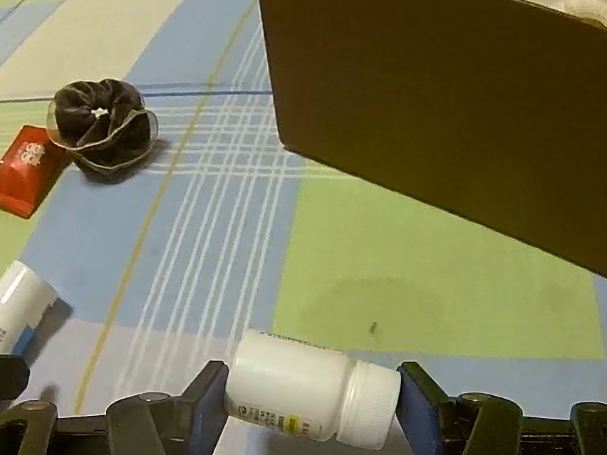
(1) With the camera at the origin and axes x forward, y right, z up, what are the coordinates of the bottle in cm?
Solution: (12.6, 0.0, -3.4)
